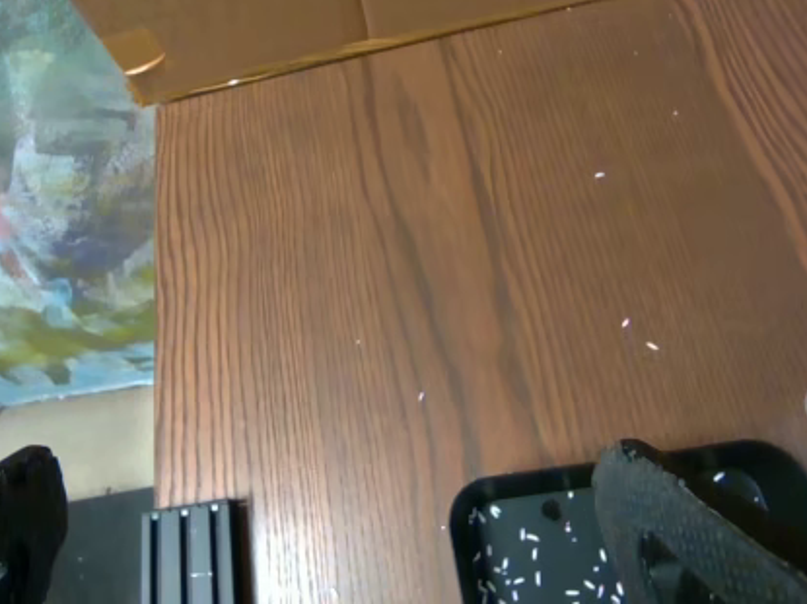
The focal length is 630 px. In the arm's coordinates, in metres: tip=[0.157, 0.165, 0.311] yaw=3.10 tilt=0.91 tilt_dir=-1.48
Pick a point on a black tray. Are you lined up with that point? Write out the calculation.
Black tray: pixel (529, 556)
Going straight down, the gripper lands at: (414, 537)
Error right in the picture ~ 0.067 m
Error up in the picture ~ -0.011 m
Picture right, in the arm's axes = (cos(yaw), sin(yaw)) = (cos(3.10), sin(3.10)) = (-0.999, 0.042)
Picture up, in the arm's axes = (-sin(yaw), cos(yaw)) = (-0.042, -0.999)
Move = error right * picture right + error up * picture up = 0.067 * (-0.999, 0.042) + (-0.011) * (-0.042, -0.999) = (-0.066, 0.014) m
Goal = tip + move = (0.157, 0.165) + (-0.066, 0.014) = (0.091, 0.179) m
Length of the move = sqrt((-0.066)**2 + 0.014**2) = 0.067 m
Lined up (within 0.02 m)? 0.067 >= 0.02, so no
